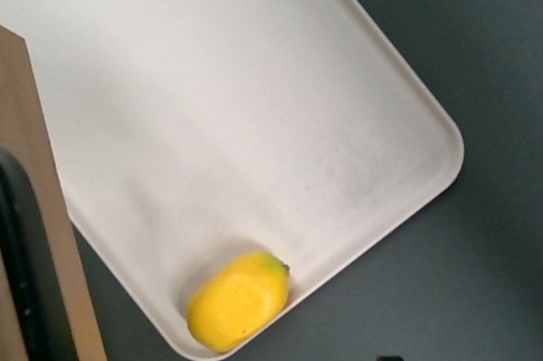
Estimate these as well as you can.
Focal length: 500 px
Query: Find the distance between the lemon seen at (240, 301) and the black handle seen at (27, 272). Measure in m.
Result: approximately 0.243 m
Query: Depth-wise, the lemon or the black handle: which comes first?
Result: the black handle
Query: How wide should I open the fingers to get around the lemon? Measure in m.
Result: approximately 0.048 m
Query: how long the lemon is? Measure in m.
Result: approximately 0.083 m
